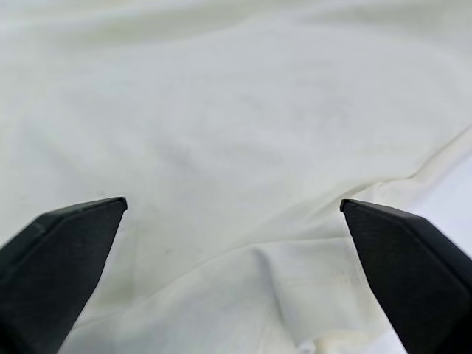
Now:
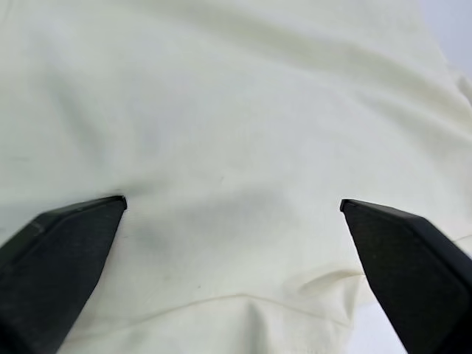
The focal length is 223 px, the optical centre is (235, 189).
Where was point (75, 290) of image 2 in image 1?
on the gripper
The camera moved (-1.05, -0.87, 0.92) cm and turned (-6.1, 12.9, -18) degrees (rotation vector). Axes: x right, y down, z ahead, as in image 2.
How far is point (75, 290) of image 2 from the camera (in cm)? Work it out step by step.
In image 1: it moves with the camera, so can't triangulate
Estimated depth ~ 6.9 cm
